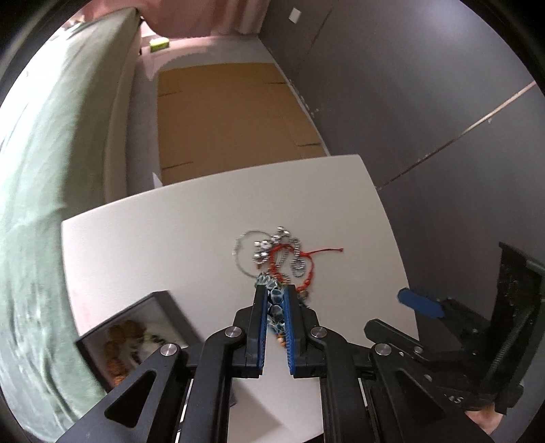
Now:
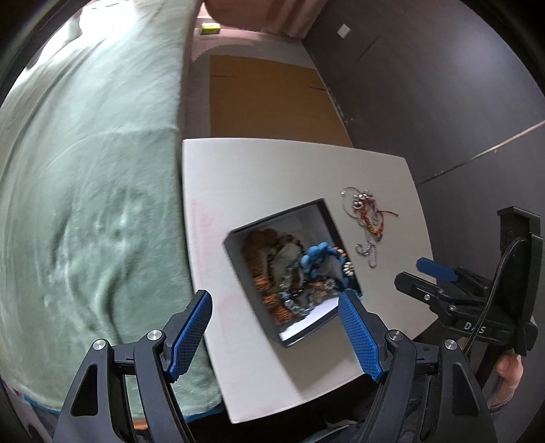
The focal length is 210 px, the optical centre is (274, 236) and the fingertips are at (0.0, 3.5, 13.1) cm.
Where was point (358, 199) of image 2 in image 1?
[260, 249]
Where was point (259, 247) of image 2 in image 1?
[121, 342]
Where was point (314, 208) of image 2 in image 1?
[154, 300]
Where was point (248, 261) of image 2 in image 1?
[112, 358]
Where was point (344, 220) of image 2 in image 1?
[238, 285]
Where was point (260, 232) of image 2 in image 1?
[118, 326]
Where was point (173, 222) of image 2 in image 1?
[67, 313]
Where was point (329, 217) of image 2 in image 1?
[175, 307]
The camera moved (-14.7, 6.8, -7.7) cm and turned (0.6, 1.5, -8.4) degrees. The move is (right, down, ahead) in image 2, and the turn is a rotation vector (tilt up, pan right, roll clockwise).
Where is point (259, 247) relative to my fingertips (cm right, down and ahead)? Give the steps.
In image 1: (121, 342)
Lens distortion: too large to triangulate
Depth ≈ 21.1 cm
Right of the camera = (x − centre x) × depth ÷ focal length = (259 − 274) × 21.1 ÷ 210 = -1.5 cm
Down from the camera = (y − centre y) × depth ÷ focal length = (247 − 236) × 21.1 ÷ 210 = 1.1 cm
Offset = (right, down, depth) − fingertips = (-1.5, 1.1, 21.1) − (0.0, 3.5, 13.1) = (-1.5, -2.4, 8.0) cm
Is that point where the fingertips would close? no
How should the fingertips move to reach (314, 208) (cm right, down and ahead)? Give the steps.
In image 1: (154, 300)
Lens distortion: too large to triangulate
Depth ≈ 21.3 cm
Right of the camera ≈ 4.2 cm
Down from the camera ≈ -2.9 cm
Offset = (right, down, depth) − fingertips = (4.2, -2.9, 21.3) − (0.0, 3.5, 13.1) = (4.2, -6.4, 8.2) cm
Is that point where the fingertips would close? no
